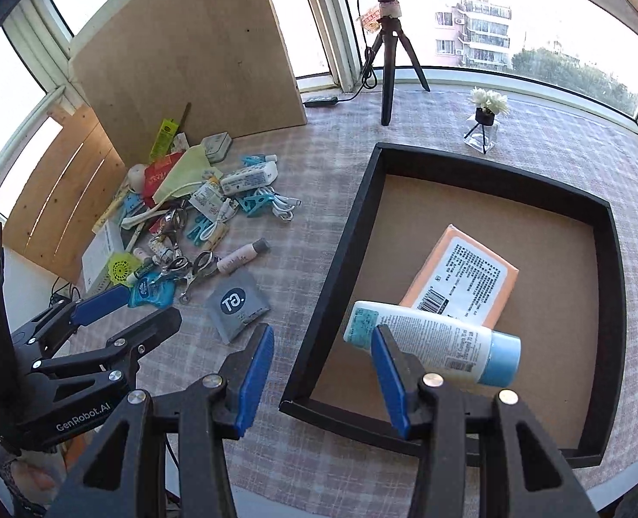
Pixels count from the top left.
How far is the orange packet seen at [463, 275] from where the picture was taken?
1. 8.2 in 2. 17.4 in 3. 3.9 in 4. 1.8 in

1

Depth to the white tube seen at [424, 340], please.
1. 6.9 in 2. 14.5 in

1

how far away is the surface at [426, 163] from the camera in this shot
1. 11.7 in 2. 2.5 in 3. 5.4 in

1

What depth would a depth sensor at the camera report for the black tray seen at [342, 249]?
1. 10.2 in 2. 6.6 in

1

